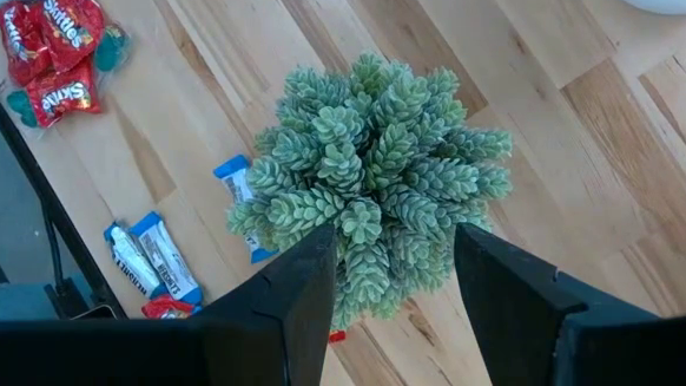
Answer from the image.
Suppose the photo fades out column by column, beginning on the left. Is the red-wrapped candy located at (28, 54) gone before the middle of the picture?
yes
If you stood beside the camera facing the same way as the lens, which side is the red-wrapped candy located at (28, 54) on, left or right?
left
